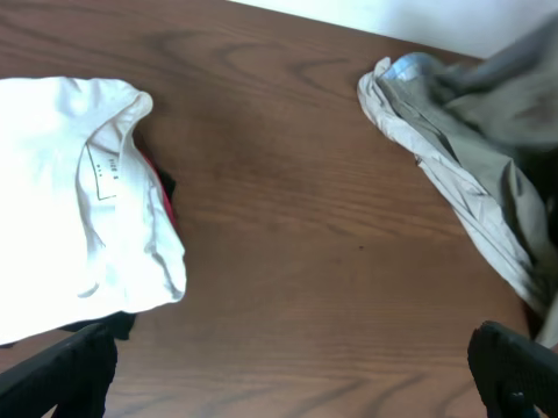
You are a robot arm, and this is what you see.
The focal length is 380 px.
Relative to the gripper, how far over to the left or right is the white garment @ 52,249? Answer: Left by 182 millimetres.
How far forward, along the gripper's axis, is the white garment @ 52,249 from the tips of the jaws? Answer: 171 millimetres.
